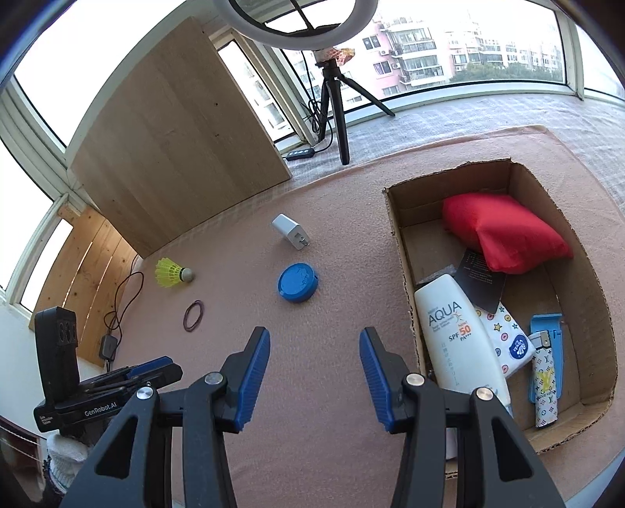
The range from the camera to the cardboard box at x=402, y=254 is 19.6 cm.
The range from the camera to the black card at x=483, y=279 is 17.5 cm.
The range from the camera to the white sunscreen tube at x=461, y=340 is 13.5 cm.
